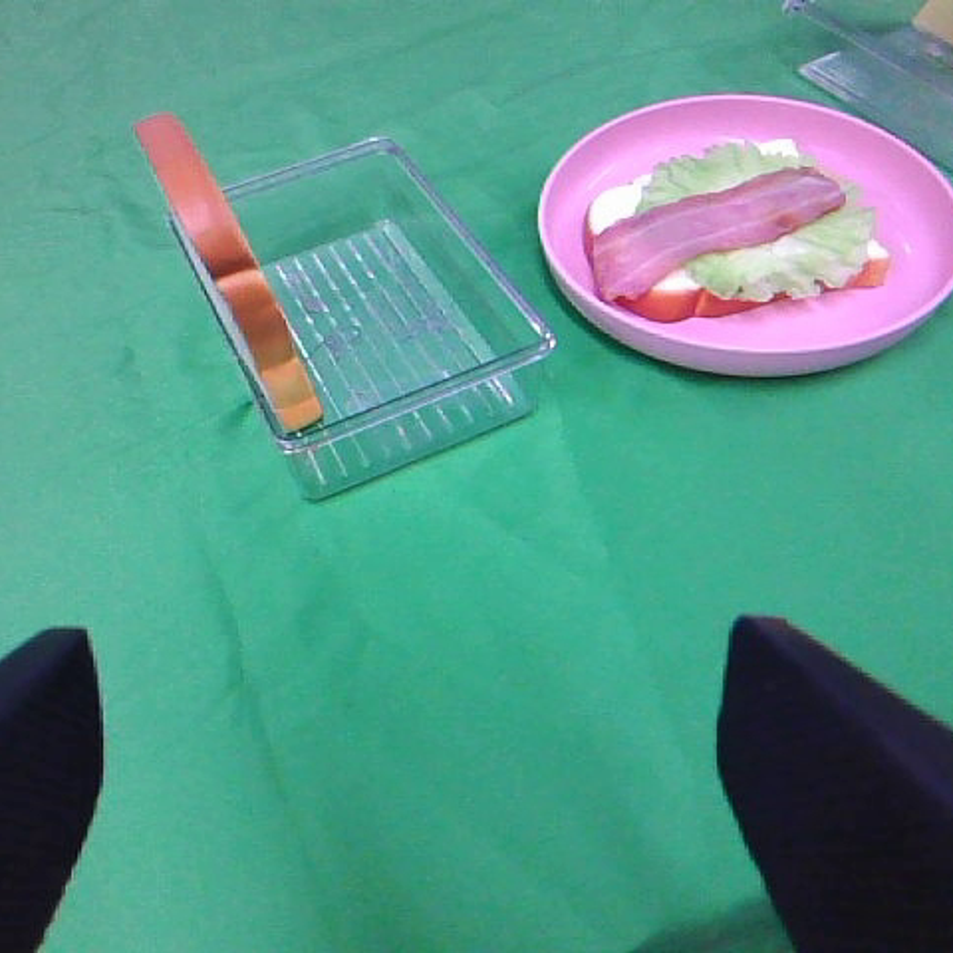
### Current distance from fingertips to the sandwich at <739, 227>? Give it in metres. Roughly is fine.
Around 0.42m, I'd say.

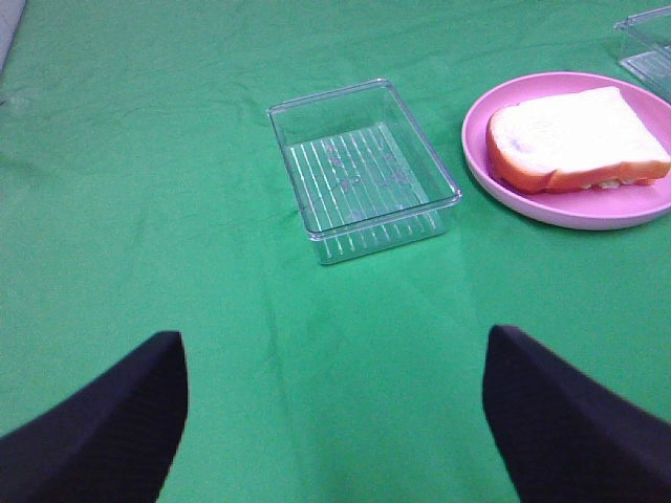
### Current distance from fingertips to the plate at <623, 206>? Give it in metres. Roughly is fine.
Around 0.43m, I'd say.

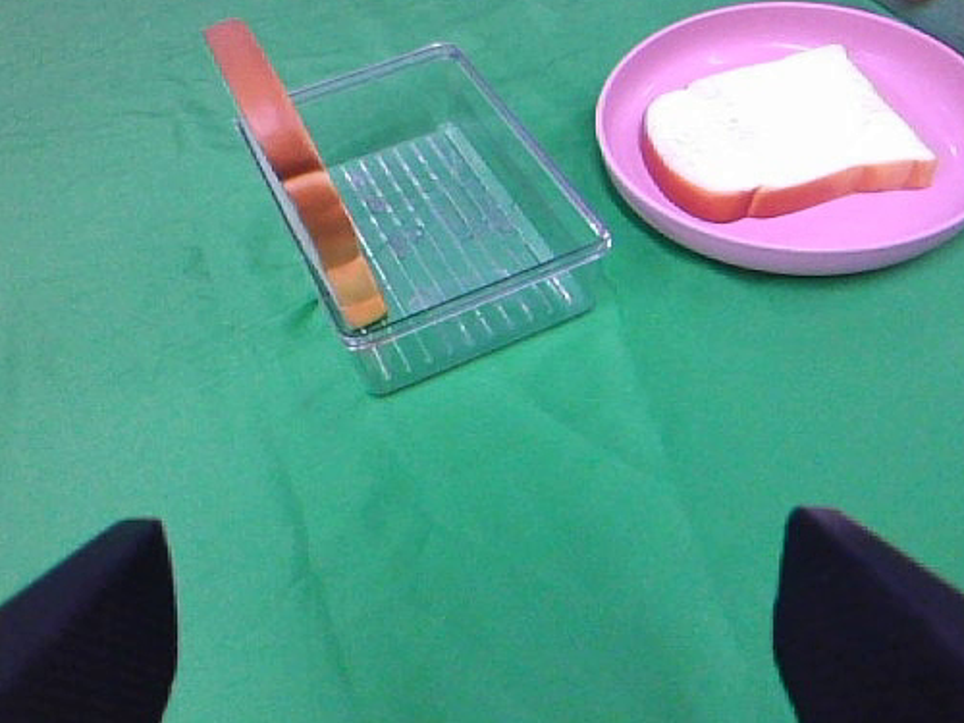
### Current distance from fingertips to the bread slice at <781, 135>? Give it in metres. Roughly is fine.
Around 0.44m, I'd say.

